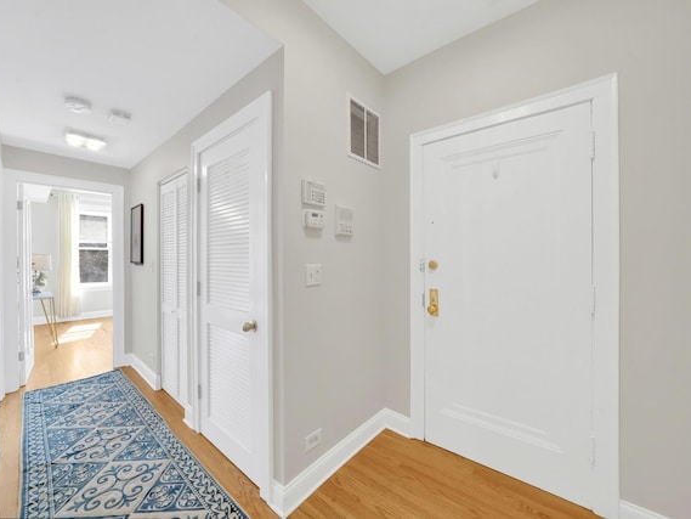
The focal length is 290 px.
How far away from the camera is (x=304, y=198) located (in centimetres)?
147

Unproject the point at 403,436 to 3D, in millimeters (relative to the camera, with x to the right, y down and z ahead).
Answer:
(382, 1177, 1950)

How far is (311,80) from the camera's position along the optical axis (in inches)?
60.0

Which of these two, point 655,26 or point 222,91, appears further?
point 222,91

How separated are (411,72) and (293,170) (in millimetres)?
1161

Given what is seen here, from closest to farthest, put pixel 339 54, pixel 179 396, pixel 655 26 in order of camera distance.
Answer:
pixel 655 26, pixel 339 54, pixel 179 396

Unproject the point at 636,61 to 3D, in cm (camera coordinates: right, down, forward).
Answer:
(123, -84, 128)

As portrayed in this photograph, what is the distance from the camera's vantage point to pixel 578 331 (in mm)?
1427

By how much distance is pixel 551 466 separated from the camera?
149cm

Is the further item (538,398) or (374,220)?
(374,220)

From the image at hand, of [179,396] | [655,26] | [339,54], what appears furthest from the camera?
[179,396]

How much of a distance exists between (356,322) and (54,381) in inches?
118

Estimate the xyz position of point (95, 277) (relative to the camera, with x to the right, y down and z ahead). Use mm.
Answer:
(-4979, 358, 5616)

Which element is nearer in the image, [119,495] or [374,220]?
[119,495]

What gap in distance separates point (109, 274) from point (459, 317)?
6.84 meters

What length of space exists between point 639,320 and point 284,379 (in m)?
1.59

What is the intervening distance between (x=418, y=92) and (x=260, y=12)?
40.9 inches

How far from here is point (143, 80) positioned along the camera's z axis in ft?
5.62

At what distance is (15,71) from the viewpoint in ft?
5.11

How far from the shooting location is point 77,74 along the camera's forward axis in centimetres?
162

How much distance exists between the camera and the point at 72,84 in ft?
5.60

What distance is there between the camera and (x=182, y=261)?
232cm

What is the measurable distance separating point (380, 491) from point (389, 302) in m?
1.06
